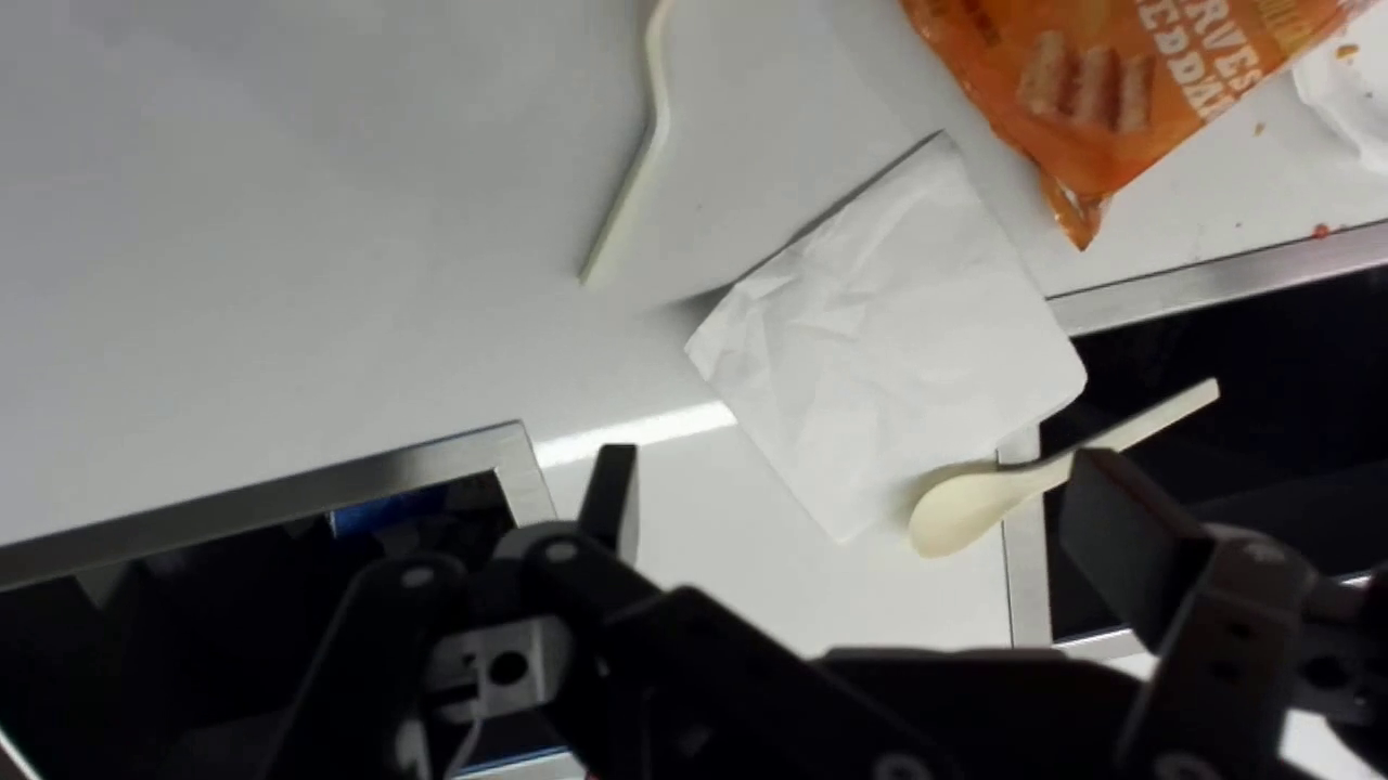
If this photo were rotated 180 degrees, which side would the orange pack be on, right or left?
Left.
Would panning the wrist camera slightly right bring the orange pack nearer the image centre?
Yes.
